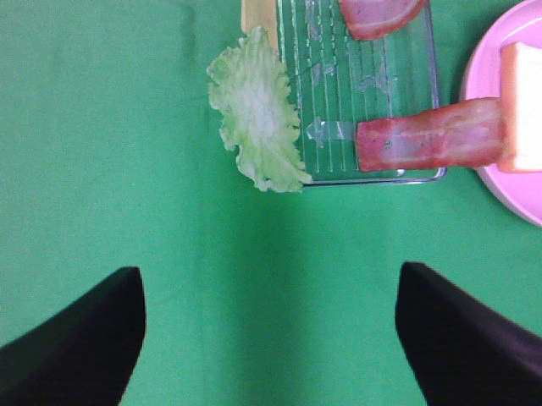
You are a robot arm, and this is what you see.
- Fingers up or down in cam image for the lettuce @ (x=249, y=89): up
- gripper advance to level with the lettuce @ (x=249, y=89) (centimetres): 17
- the lettuce @ (x=249, y=89) sideways distance from gripper (centimetres): left by 1
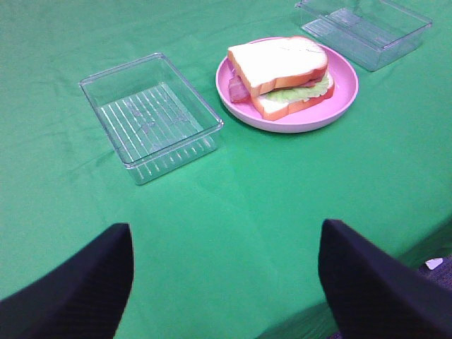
- gripper advance to level with the orange crust @ (x=300, y=105) (centimetres): 39
- the orange crust @ (x=300, y=105) sideways distance from gripper (centimetres): right by 12
